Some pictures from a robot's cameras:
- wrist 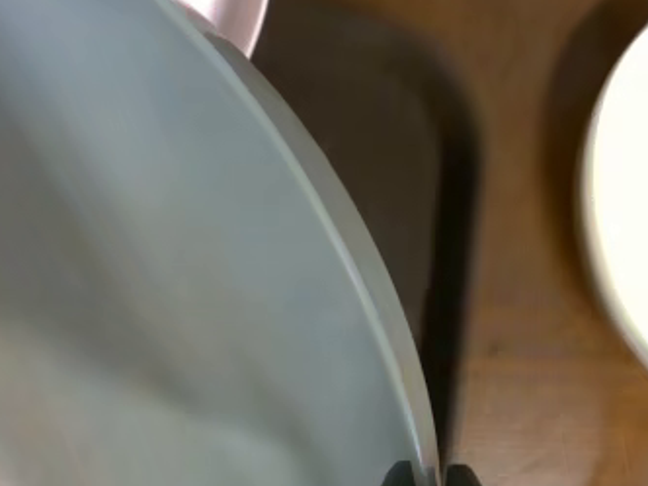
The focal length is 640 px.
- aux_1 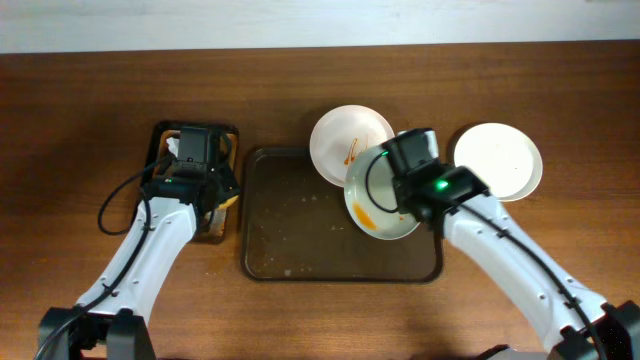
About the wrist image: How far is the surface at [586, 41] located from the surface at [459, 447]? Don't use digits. Eighteen centimetres
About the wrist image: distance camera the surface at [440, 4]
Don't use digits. Twenty-five centimetres
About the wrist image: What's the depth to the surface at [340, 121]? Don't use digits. Twenty-four centimetres
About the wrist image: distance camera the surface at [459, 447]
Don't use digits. Twenty-three centimetres
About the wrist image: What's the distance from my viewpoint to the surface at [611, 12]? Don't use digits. Twenty-seven centimetres
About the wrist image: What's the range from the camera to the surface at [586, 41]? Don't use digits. Twenty-six centimetres
